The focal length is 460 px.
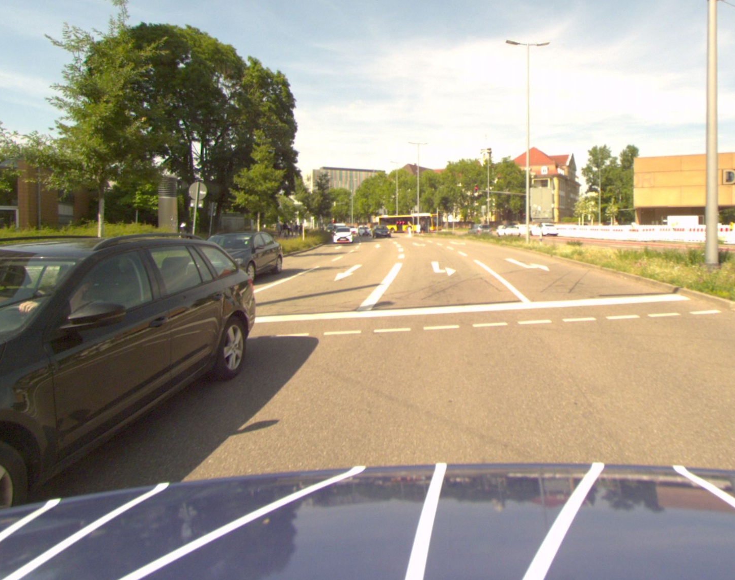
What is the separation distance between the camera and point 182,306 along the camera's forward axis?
4.55 meters

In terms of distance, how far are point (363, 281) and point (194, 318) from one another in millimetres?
9614

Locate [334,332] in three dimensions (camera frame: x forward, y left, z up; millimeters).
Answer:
(7455, 415, -628)

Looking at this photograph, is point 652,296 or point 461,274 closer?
point 652,296

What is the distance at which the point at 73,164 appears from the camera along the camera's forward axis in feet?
38.9

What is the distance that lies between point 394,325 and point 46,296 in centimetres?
502

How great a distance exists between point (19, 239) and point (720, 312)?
82.5ft

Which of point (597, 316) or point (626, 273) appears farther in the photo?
point (626, 273)

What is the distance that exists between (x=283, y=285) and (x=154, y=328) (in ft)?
33.3

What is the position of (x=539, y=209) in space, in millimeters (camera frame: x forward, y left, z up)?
(23658, -9441, 4331)

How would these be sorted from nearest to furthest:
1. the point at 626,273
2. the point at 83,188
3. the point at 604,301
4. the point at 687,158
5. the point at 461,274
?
1. the point at 604,301
2. the point at 626,273
3. the point at 83,188
4. the point at 461,274
5. the point at 687,158

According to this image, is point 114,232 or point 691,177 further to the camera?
point 691,177

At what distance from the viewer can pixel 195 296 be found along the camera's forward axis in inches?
183

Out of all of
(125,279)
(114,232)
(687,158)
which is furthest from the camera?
(687,158)

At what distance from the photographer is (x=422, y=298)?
1014 centimetres

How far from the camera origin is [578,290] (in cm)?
1005

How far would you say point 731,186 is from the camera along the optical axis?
116 feet

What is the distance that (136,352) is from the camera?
357cm

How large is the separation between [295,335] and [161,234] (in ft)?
70.6

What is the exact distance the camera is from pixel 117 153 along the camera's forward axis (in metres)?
12.2

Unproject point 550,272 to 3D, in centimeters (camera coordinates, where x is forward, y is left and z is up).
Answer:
(1337, -563, 50)

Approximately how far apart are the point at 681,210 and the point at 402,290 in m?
42.3

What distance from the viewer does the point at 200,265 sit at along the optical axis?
196 inches
